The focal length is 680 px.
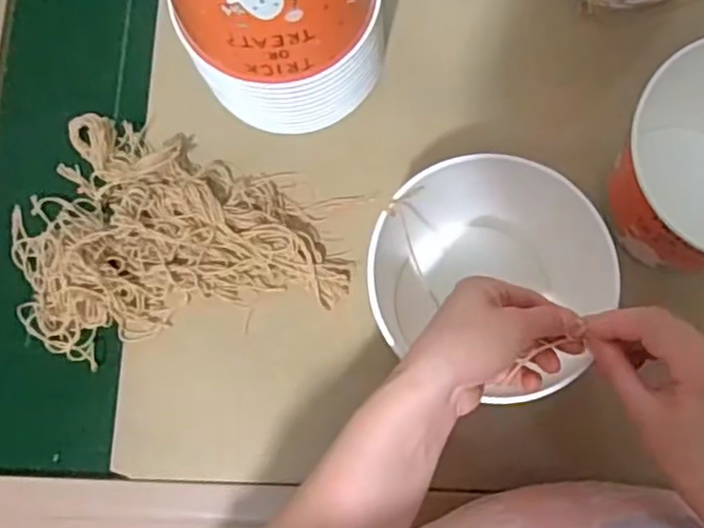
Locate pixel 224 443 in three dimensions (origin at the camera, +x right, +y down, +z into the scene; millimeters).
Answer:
(-103, 148, 571)

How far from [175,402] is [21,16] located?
0.39 m

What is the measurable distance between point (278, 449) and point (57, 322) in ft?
0.70

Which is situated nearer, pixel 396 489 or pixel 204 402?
pixel 396 489

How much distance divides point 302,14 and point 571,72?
0.29 meters

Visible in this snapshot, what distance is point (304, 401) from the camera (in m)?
0.57

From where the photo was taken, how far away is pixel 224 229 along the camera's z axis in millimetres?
569

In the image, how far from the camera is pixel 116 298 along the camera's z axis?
565 mm

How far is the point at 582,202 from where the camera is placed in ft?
1.47

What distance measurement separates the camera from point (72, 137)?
62.3 centimetres

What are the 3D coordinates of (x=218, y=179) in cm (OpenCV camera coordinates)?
(-11.4, -7.3, 60.2)

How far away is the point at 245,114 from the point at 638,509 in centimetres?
43.5

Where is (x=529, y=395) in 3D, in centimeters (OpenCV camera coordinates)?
(10.9, 8.0, 41.0)

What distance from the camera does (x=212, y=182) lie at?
1.967 feet

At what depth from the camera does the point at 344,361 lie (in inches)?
22.63

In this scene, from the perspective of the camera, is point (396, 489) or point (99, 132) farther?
point (99, 132)

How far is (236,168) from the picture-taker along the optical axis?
0.61m

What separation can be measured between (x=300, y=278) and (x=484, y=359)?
235 millimetres

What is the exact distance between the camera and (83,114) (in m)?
0.63

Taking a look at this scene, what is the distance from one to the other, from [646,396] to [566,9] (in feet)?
1.31
